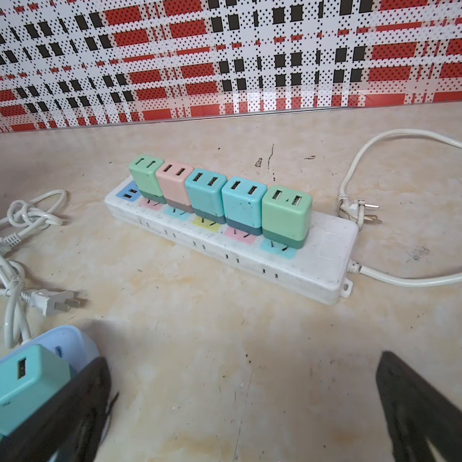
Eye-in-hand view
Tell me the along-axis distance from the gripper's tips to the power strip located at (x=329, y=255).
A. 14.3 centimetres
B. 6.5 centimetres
A
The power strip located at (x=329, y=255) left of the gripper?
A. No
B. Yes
A
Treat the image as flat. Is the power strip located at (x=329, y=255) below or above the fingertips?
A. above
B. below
A
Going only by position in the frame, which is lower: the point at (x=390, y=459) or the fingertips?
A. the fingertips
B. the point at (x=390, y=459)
B
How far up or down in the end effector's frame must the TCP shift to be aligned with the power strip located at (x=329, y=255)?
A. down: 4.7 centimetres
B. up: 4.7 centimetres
A
